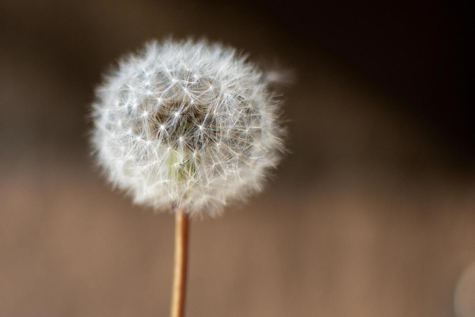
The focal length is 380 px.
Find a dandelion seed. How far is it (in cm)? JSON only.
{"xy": [185, 124], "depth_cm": 8.2}
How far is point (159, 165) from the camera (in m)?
0.084
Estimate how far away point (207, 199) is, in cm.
8.7
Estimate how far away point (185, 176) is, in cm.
8.3
